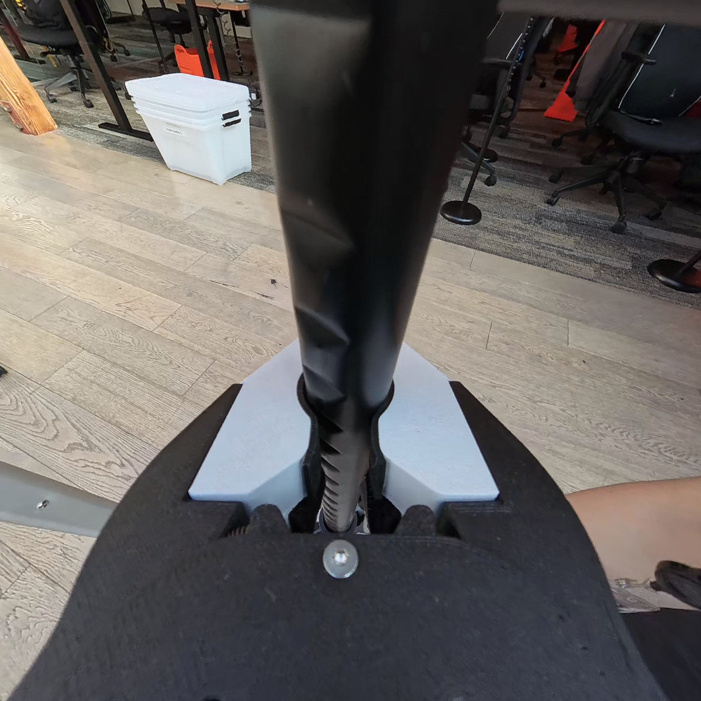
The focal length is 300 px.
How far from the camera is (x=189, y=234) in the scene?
5.062 feet

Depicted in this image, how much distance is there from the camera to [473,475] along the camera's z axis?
6.7 centimetres

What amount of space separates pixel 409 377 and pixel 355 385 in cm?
2.9

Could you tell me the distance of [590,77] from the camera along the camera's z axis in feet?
6.702

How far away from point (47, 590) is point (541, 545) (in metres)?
1.082

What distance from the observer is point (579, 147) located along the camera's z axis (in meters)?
2.594

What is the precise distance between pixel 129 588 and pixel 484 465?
7.2 centimetres

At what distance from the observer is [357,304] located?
0.057m

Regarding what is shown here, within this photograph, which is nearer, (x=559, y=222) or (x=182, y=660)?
(x=182, y=660)

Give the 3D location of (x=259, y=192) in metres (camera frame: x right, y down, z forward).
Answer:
(-0.566, -0.979, 1.845)

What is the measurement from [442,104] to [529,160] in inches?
123.04

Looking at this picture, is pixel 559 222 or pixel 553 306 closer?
pixel 553 306

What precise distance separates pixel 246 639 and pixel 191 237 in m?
1.804

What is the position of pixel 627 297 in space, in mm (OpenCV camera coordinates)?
(1300, -251, 1394)

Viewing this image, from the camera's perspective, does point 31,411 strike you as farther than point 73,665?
Yes

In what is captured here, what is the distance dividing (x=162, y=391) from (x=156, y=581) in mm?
1122

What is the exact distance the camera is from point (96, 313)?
1189 mm

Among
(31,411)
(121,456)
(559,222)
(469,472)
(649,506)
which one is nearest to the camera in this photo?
(469,472)

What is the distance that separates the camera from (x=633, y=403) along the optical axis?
3.416 feet

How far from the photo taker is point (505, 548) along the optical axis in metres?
0.054

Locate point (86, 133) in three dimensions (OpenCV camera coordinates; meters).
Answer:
(-2.040, -1.677, 2.297)

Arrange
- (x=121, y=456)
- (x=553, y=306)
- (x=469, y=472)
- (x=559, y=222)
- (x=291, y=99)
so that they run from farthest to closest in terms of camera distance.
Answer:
(x=559, y=222) > (x=553, y=306) > (x=121, y=456) > (x=469, y=472) > (x=291, y=99)

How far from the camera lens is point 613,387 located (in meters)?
1.080
